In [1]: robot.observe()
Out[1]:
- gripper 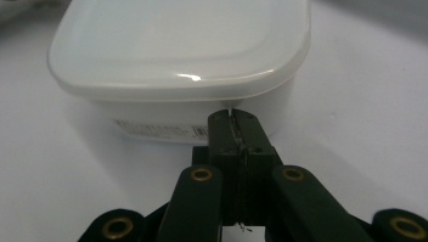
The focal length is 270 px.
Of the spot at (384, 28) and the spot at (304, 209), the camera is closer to the spot at (304, 209).
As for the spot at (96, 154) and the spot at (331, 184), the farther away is the spot at (96, 154).
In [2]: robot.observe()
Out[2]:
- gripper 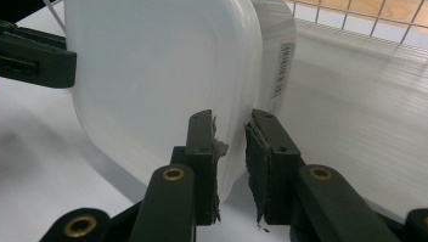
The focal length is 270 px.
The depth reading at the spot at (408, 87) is twenty centimetres.
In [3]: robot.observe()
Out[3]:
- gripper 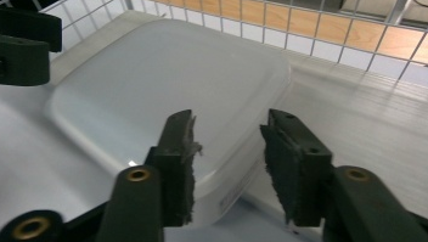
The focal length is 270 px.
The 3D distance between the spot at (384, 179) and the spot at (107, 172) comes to twenty centimetres.
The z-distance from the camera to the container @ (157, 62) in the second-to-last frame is fourteen centimetres.
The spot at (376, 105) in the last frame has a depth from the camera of twenty-one centimetres.
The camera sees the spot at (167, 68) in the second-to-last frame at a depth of thirteen centimetres.
